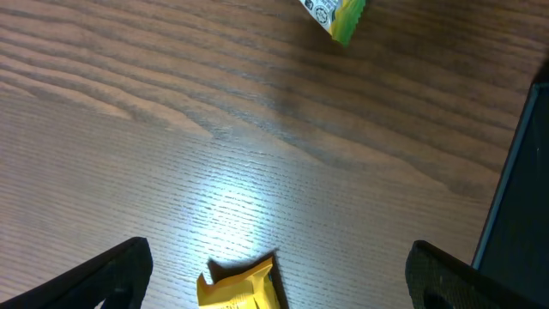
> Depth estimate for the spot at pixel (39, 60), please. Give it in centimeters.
19.5cm from the camera.
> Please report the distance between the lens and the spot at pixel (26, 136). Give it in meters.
Estimated at 0.208m.
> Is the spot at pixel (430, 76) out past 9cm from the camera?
Yes
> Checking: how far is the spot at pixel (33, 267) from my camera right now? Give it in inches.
Maybe 9.1in.
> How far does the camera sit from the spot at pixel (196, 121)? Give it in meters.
Maybe 0.191m.
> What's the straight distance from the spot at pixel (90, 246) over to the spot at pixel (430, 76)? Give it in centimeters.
Approximately 27.6cm.
